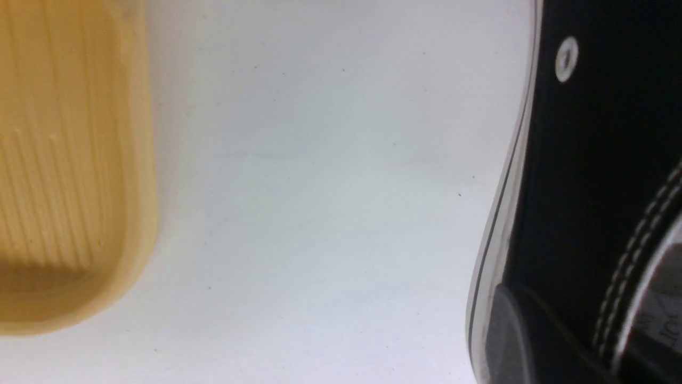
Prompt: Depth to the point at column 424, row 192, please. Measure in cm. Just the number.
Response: 21.8

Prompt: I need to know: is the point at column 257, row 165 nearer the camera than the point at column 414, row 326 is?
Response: yes

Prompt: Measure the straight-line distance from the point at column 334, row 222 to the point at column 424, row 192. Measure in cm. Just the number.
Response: 4.4

